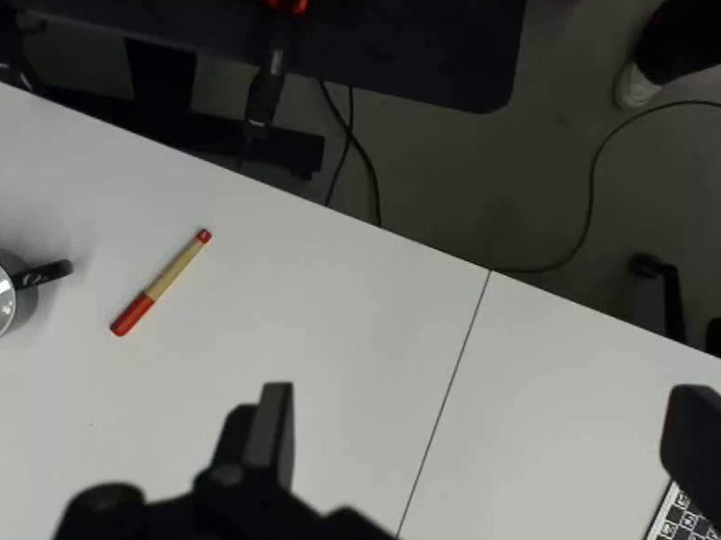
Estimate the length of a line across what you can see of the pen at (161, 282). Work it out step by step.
True size ≈ 13.2 cm
Edge pixels: (113, 334), (209, 233)
Size in pixels = sqrt((209 - 113)^2 + (334 - 233)^2) = 139 px
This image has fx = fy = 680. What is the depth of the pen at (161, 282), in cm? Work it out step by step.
Distance from the camera = focal length * true size / size in pixels = 680 * 13.2 / 139 = 64.6 cm
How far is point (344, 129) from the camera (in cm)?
144.7
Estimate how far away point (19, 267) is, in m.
0.637
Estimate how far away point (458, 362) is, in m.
0.747
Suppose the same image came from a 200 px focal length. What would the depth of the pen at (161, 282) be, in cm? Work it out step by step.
Distance from the camera = focal length * true size / size in pixels = 200 * 13.2 / 139 = 19.0 cm
